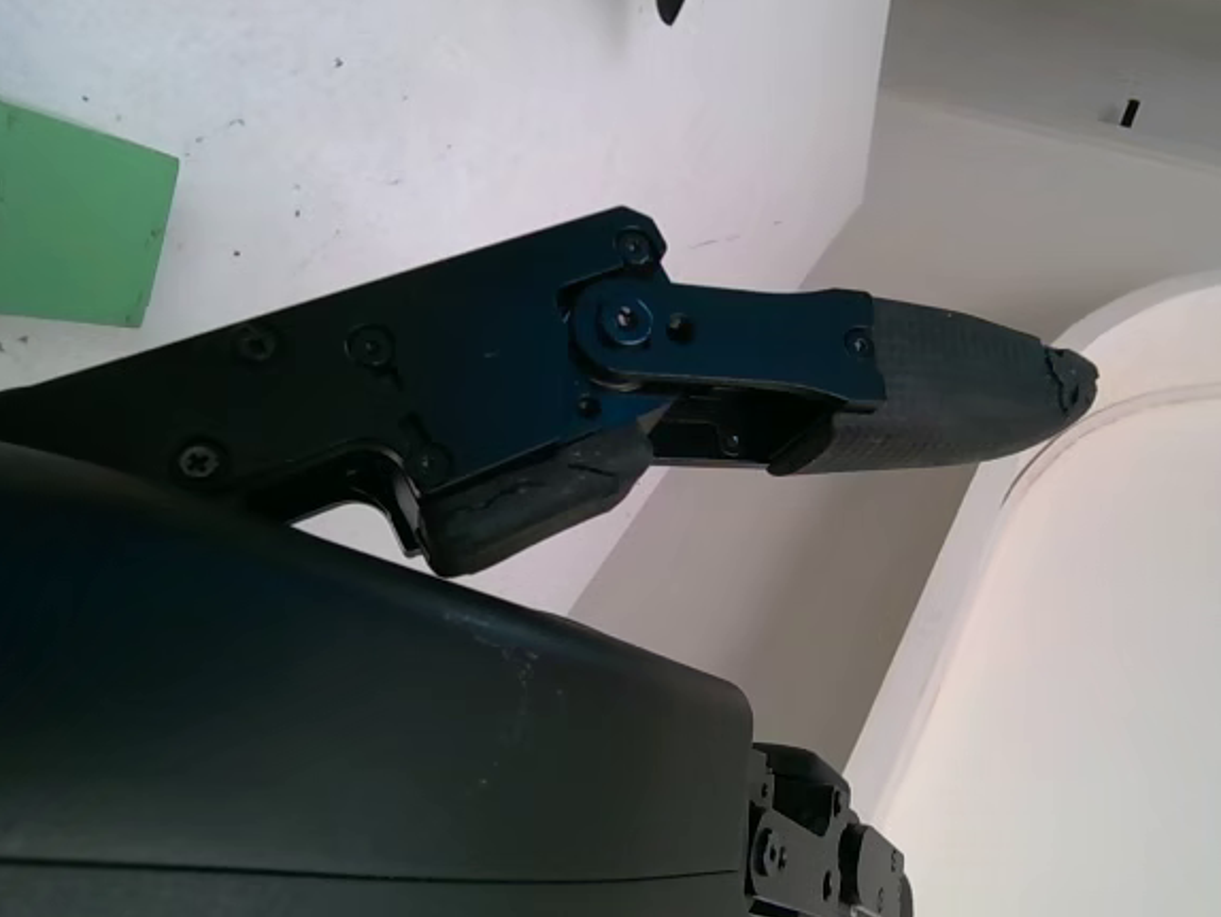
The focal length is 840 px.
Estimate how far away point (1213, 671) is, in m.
0.920
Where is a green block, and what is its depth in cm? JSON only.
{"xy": [71, 215], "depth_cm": 21.2}
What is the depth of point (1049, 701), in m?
0.923
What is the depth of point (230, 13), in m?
0.273
